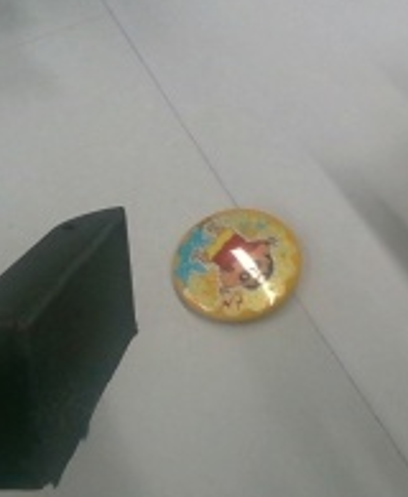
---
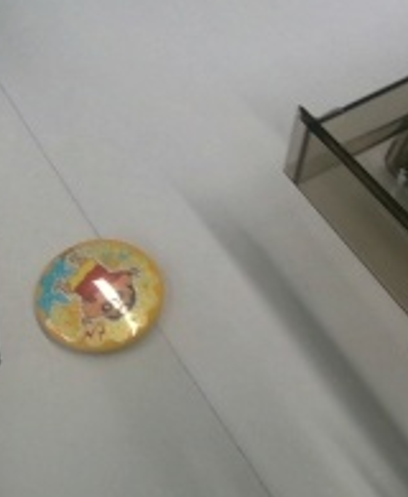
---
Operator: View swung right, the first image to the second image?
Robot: Yes.
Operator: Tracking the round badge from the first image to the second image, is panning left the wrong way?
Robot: No.
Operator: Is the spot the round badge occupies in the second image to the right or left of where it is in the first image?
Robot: Left.
